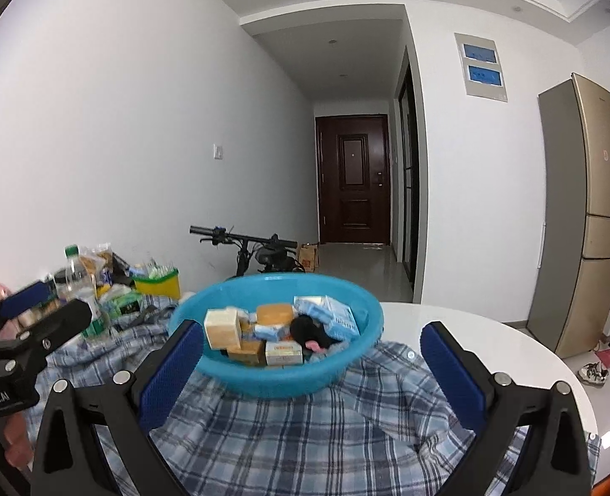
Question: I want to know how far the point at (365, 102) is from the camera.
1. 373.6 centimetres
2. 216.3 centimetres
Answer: 1.

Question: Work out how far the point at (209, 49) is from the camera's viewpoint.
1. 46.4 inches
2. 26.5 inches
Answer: 1.

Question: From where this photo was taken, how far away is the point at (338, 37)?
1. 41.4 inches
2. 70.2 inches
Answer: 2.

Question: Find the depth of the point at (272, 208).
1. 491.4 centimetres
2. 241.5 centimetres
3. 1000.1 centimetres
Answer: 2.

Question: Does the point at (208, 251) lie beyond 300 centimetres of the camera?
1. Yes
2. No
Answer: 2.

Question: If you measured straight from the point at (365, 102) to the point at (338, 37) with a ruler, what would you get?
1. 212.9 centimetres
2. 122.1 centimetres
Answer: 1.

